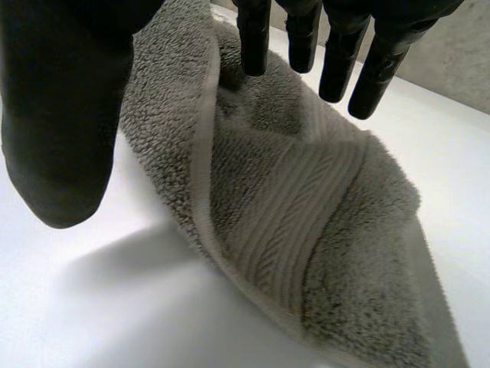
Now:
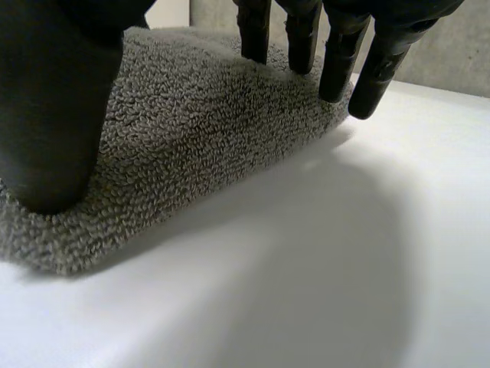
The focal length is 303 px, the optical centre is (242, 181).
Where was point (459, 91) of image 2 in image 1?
[430, 89]
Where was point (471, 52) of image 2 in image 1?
[446, 58]
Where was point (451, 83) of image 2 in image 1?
[425, 82]
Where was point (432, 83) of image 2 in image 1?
[411, 79]
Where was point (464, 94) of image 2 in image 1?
[433, 92]
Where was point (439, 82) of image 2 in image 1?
[416, 78]
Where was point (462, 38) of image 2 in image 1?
[441, 44]
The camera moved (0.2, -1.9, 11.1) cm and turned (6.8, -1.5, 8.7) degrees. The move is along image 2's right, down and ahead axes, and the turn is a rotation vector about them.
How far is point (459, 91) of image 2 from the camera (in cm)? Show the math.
Same point in image 1: (430, 89)
Lens distortion: small
Corrected for the turn = (430, 89) rotated by (-6.8, 1.5, -8.7) degrees = (421, 99)
Shift in x = 421 - 459 = -38 px
Pixels from centre = 421 - 242 = 179 px
Depth = (focal length · move right - pixels from centre · move ahead) / shift = (303 · 0.2 - 179 · 11.1) / (-38) = (60.6 - 1986.9) / (-38) = -1926.3 / (-38) = 50.7 cm
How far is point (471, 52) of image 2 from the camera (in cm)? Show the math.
Same point in image 1: (446, 58)
Lens distortion: small
Corrected for the turn = (446, 58) rotated by (-6.8, 1.5, -8.7) degrees = (430, 68)
Shift in x = 430 - 471 = -41 px
Pixels from centre = 430 - 242 = 188 px
Depth = (focal length · move right - pixels from centre · move ahead) / shift = (303 · 0.2 - 188 · 11.1) / (-41) = (60.6 - 2086.8) / (-41) = -2026.2 / (-41) = 49.4 cm
